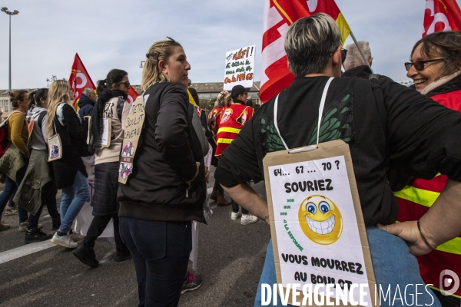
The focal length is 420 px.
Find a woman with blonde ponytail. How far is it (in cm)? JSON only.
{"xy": [164, 180], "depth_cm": 190.4}
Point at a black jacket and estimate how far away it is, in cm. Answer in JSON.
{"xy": [165, 162], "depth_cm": 189.9}
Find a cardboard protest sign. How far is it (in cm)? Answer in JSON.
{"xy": [131, 136], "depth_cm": 202.9}
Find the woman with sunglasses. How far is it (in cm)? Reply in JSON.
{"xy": [105, 164], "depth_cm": 290.9}
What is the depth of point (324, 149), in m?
1.318
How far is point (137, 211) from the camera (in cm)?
190.9
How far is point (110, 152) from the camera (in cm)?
291.8
